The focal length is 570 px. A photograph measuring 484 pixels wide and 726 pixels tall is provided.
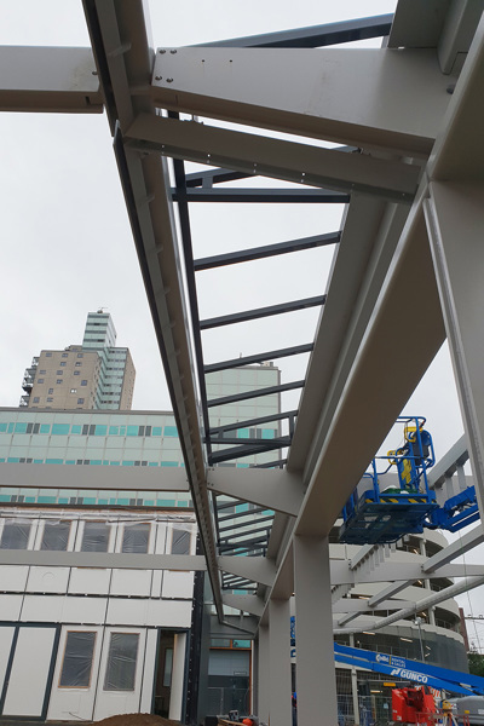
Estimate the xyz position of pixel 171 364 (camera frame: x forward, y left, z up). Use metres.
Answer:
(5.50, 0.68, -0.02)

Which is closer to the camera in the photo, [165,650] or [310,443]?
[310,443]

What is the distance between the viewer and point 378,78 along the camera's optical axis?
2959mm

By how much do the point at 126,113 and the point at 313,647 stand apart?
23.9ft

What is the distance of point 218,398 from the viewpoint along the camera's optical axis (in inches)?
291

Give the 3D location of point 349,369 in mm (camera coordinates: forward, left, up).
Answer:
(5734, -1069, -66)

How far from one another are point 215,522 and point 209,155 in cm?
1048

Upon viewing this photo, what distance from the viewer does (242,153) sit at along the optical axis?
3.18m

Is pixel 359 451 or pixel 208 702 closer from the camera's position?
pixel 359 451

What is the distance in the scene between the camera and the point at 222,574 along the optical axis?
18406 mm

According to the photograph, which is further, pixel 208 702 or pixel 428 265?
pixel 208 702

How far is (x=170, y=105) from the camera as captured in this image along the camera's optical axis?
300 cm

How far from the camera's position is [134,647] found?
20.2 metres

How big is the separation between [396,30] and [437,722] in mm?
16397

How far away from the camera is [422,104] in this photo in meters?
2.88

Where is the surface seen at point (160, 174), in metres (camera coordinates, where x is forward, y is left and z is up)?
(3.53, 0.50, 1.16)

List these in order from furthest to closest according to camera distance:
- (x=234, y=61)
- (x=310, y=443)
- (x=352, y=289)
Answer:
(x=310, y=443) → (x=352, y=289) → (x=234, y=61)

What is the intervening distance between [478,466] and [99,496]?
2449 centimetres

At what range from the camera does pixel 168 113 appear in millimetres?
3408

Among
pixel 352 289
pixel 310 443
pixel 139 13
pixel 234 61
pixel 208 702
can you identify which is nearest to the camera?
pixel 139 13

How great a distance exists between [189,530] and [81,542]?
13.6 feet

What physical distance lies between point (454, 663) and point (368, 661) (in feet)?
93.2

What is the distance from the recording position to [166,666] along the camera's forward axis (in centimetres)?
2252
